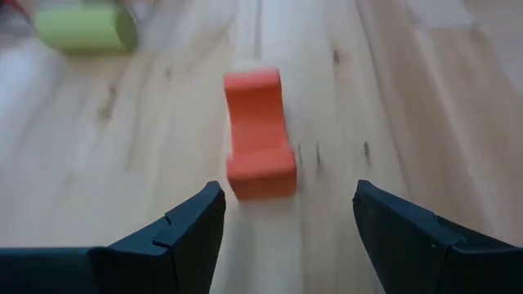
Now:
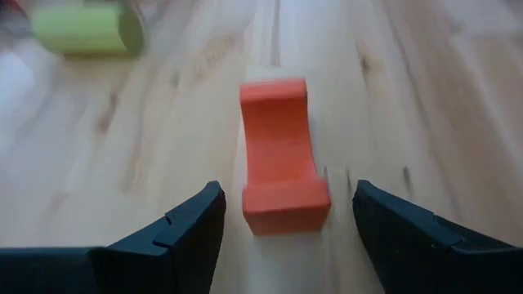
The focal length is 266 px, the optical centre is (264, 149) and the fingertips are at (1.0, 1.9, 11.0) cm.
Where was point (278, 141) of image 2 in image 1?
[257, 122]
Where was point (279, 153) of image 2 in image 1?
[258, 131]
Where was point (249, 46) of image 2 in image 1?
[234, 41]
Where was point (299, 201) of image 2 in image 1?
[273, 167]
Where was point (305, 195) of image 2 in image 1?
[278, 162]
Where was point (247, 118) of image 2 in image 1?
[230, 103]
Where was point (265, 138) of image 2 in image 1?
[247, 120]
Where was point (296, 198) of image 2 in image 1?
[271, 165]
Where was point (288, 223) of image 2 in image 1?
[266, 188]
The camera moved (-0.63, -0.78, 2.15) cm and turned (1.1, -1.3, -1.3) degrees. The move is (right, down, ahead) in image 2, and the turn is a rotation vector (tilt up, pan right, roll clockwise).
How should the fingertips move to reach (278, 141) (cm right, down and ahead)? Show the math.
Match in image 1: (257, 122)
Lens distortion: small
Corrected for the turn = (257, 122) rotated by (-1.1, 1.3, 1.3) degrees = (264, 127)
Disparity in x = 264 - 278 = -14 px
Pixels from centre = 264 - 264 = 0 px
Depth = (focal length * move right - pixels from centre * move ahead) / disparity = (266 * (-0.63) - 0 * 2.15) / (-14) = (-167.58 - 0) / (-14) = -167.58 / (-14) = 12.0 cm
Right of the camera = (x - centre x) * depth / focal length = (278 - 264) * 12.0 / 266 = 0.6 cm
Down from the camera = (y - centre y) * depth / focal length = (141 - 149) * 12.0 / 266 = -0.4 cm
From the fingertips = (right, down, depth) - fingertips = (0.6, -0.4, 12.0) - (1.0, 1.9, 11.0) = (-0.4, -2.3, 1.0) cm
If I closed now, would that point be between the fingertips? no
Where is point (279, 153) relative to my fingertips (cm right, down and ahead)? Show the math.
Match in image 1: (258, 131)
Lens distortion: small
Corrected for the turn = (258, 131) rotated by (-1.1, 1.3, 1.3) degrees = (264, 136)
Disparity in y = 136 - 153 = -17 px
Pixels from centre = 136 - 149 = -13 px
Depth = (focal length * move down - pixels from centre * move ahead) / disparity = (266 * (-0.78) - (-13) * 2.15) / (-17) = (-207.48 - (-27.95)) / (-17) = -179.53 / (-17) = 10.6 cm
Right of the camera = (x - centre x) * depth / focal length = (279 - 264) * 10.6 / 266 = 0.6 cm
Down from the camera = (y - centre y) * depth / focal length = (153 - 149) * 10.6 / 266 = 0.2 cm
From the fingertips = (right, down, depth) - fingertips = (0.6, 0.2, 10.6) - (1.0, 1.9, 11.0) = (-0.4, -1.7, -0.4) cm
If I closed now, would that point be between the fingertips? no
